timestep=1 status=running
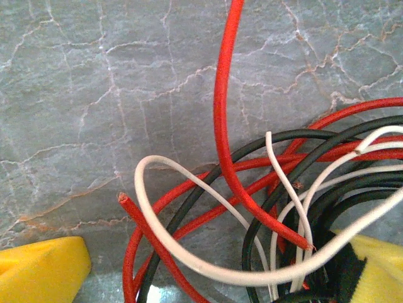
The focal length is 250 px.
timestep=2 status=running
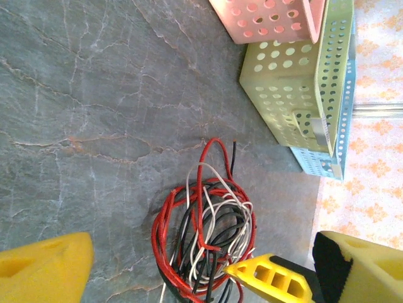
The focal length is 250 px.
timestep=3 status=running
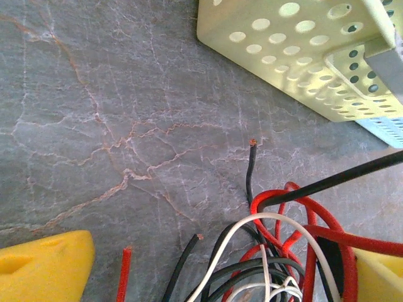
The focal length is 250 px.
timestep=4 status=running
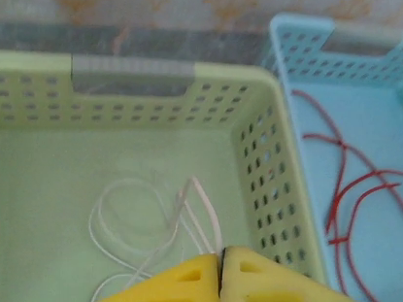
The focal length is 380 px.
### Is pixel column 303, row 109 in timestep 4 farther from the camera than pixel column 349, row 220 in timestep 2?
Nope

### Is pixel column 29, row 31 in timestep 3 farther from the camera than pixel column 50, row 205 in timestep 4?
Nope

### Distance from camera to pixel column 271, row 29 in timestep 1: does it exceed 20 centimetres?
Nope

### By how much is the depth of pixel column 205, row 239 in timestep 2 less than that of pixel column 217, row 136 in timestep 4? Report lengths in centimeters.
12.1 centimetres

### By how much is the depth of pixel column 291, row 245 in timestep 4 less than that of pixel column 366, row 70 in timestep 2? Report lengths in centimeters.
44.1 centimetres

